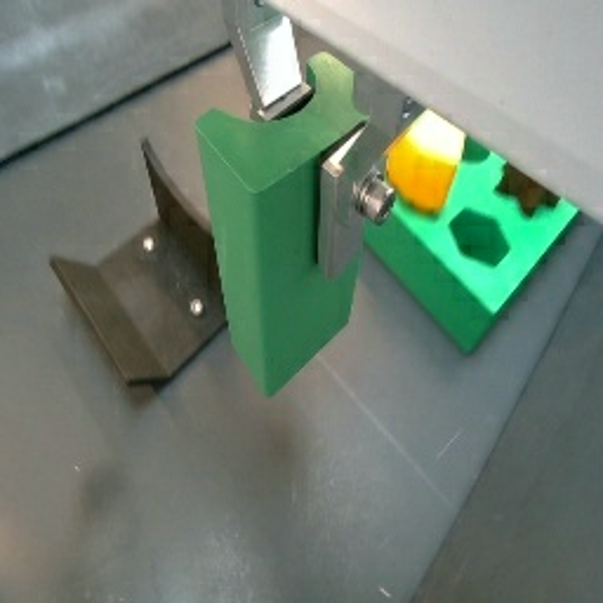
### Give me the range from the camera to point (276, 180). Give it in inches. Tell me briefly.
The distance from the camera to point (276, 180) is 5 inches.

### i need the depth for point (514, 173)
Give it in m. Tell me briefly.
Relative to the camera, point (514, 173) sits at a depth of 0.33 meters.

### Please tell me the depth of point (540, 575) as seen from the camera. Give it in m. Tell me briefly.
The estimated depth of point (540, 575) from the camera is 0.20 meters.

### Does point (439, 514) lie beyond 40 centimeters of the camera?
Nope

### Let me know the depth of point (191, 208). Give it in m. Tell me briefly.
Relative to the camera, point (191, 208) sits at a depth of 0.31 meters.

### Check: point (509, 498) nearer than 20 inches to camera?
Yep

